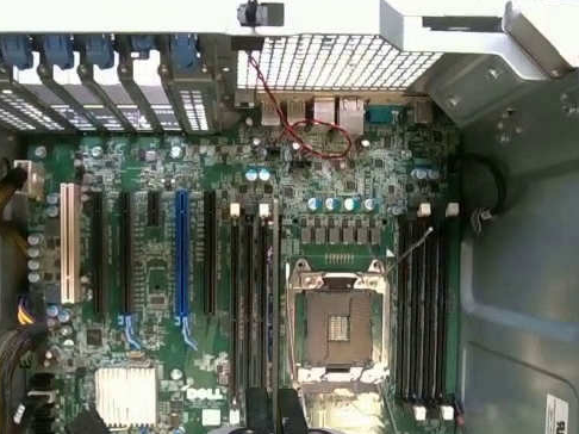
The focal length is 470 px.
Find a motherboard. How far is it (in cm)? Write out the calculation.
Position in the image: (205, 270)
Endpoints: (30, 302), (456, 279)
Span in pixels = √((456 - 30)² + (302 - 279)²) = 427 px
Physical span ≈ 31.2 cm
Depth = focal length · physical span / span in pixels = 470 · 31.2 / 427 = 34.3 cm
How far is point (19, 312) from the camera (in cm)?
31.8
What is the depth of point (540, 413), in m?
0.257
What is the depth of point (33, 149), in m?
0.345
